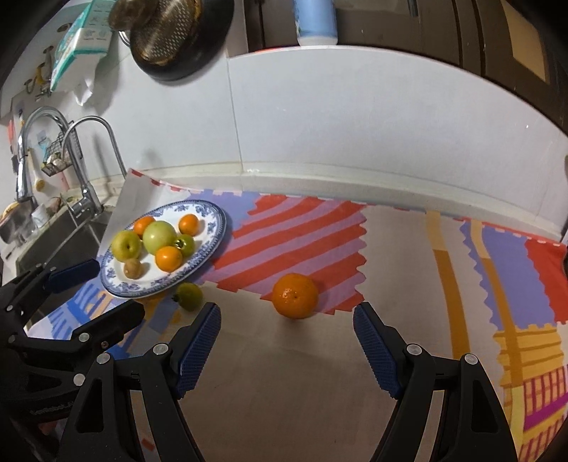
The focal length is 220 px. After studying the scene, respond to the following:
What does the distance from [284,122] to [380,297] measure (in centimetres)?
27.1

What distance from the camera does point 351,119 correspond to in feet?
0.852

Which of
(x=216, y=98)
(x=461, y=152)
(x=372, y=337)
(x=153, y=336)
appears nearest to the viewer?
(x=372, y=337)

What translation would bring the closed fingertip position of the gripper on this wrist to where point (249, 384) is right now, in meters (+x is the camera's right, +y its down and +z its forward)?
(-0.032, 0.078, 0.022)

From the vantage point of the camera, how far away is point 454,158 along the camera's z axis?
0.236 m

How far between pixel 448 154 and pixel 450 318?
230mm

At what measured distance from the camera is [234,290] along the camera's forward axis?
0.750 ft

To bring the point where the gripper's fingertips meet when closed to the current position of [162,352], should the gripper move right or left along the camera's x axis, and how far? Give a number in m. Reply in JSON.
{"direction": "left", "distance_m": 0.050}

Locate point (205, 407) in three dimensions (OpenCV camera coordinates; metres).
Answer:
(-0.067, 0.133, 0.133)

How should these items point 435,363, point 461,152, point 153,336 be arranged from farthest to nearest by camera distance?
point 461,152 → point 153,336 → point 435,363

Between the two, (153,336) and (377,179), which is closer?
(153,336)

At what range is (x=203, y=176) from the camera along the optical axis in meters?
0.381

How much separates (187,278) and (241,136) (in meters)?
0.238

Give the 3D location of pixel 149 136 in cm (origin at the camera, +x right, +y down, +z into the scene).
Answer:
(-30.1, -23.6, 36.4)

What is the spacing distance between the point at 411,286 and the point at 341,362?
11.7 cm

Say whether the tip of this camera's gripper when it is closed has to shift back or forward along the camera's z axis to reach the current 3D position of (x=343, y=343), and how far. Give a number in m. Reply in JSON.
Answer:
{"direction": "forward", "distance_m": 0.045}

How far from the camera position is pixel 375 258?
0.815ft

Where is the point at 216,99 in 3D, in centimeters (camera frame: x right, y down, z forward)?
(-11.6, -23.7, 28.7)

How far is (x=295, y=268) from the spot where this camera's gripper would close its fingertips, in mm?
118

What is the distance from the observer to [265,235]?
0.295 meters

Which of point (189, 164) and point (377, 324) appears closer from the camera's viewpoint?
point (377, 324)

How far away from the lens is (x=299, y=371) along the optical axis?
0.158 metres

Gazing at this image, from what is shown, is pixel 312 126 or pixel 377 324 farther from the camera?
pixel 312 126

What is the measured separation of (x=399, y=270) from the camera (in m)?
0.230

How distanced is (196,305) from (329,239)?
0.589 ft

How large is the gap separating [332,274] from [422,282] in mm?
108

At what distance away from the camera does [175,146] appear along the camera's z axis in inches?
14.49
